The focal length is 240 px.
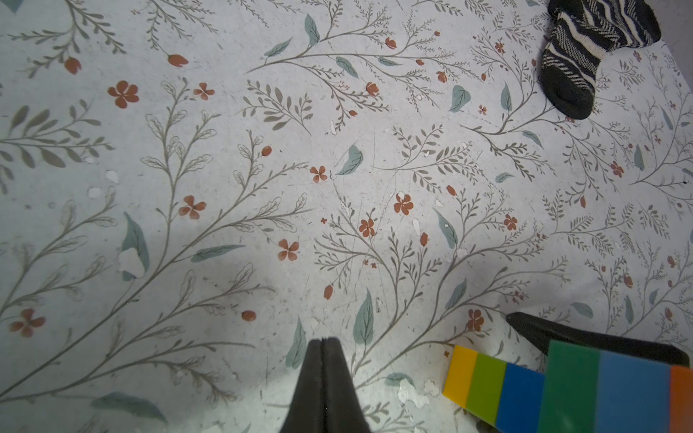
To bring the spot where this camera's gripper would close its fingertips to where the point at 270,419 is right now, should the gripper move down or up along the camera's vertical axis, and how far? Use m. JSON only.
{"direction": "down", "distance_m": 0.055}

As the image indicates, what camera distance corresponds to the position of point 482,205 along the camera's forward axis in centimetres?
20.2

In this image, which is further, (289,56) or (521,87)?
(521,87)

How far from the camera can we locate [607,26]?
303mm

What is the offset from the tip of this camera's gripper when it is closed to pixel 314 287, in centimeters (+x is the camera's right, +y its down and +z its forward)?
(-1.0, -0.7, 5.9)

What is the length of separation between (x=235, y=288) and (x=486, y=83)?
11.02 inches

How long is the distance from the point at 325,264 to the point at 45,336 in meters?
0.144

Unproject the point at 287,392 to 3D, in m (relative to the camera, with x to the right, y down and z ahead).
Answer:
(-0.024, 0.095, 0.138)

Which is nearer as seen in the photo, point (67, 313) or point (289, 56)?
point (67, 313)

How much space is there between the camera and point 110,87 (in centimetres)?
14.9

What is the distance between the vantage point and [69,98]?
14.2 cm

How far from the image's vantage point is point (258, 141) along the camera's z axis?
0.542 feet

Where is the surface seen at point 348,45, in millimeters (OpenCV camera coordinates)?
(16, -133, 203)

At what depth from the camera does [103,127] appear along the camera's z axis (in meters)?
0.143

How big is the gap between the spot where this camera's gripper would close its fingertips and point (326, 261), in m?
0.068

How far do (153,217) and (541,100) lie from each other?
36.0 cm

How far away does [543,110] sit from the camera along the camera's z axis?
0.250 metres

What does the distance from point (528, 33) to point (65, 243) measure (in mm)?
443

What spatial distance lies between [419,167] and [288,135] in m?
0.105

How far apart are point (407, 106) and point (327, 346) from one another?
188 mm

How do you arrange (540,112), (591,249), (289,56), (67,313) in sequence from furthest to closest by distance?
(540,112) → (591,249) → (289,56) → (67,313)

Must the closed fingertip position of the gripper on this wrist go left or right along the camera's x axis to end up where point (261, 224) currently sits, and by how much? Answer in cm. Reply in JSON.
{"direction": "left", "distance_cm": 4.4}

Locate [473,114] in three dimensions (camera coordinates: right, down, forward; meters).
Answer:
(0.132, -0.087, 0.223)

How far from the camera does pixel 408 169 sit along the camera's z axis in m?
0.192

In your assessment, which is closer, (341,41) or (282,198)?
(282,198)

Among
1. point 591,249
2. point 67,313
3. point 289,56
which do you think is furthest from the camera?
point 591,249

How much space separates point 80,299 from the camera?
0.407ft
